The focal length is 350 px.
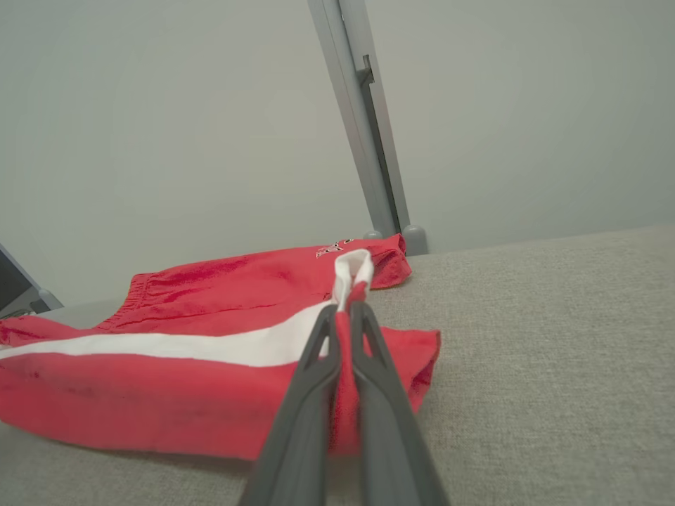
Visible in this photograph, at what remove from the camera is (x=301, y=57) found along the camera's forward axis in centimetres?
51.5

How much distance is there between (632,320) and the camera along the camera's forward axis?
6.63 inches

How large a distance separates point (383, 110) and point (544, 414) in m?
0.477

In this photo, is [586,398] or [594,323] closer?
[586,398]

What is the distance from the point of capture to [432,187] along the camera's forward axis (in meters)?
0.567

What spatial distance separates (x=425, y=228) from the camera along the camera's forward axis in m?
0.610

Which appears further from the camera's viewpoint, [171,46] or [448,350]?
[171,46]

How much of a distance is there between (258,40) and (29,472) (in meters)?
0.547

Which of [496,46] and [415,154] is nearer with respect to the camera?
[496,46]

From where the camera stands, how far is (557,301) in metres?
0.196

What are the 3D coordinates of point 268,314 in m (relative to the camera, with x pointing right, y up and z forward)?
(-0.053, -0.047, 0.261)

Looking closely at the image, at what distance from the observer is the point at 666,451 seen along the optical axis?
4.46 inches

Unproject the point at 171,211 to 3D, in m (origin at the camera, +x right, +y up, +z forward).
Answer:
(-0.339, 0.085, 0.717)

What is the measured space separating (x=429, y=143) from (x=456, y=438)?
470 mm

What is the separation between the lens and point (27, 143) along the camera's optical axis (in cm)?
70.5

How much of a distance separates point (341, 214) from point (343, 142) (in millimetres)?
127

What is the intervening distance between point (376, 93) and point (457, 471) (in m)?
0.500

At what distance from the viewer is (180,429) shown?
16.6 centimetres

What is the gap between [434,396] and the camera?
0.527ft

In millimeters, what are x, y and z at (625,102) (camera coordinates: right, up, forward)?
(367, 193, 444)

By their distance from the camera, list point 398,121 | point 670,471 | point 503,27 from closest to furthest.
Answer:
point 670,471 < point 503,27 < point 398,121

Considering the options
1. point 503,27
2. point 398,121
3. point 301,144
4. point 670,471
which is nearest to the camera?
point 670,471

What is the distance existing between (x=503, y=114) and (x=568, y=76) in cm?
8.4
